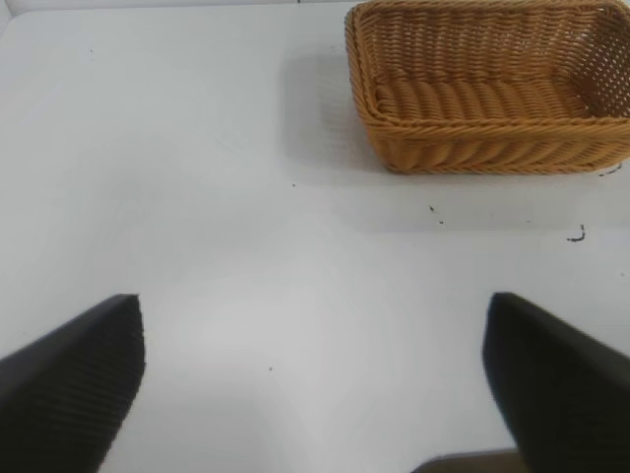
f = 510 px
From the lens, the surface at (368,328) is about 39.4 cm away.
From where the picture was taken, the surface at (455,91) is about 55.0 cm away.
Between the surface at (314,52) and the surface at (270,342), the one that comes first in depth is the surface at (270,342).
Of the surface at (166,350) and the surface at (590,403), the one farther from the camera is the surface at (166,350).
The Euclidean distance from the surface at (368,328) to the surface at (270,342) measures 7.6 cm.
The distance of the surface at (455,91) from the surface at (613,251) is about 22.6 cm.
The picture puts the surface at (613,251) at a depth of 44.4 cm.
The distance of the surface at (590,403) from the surface at (314,52) is about 59.1 cm.
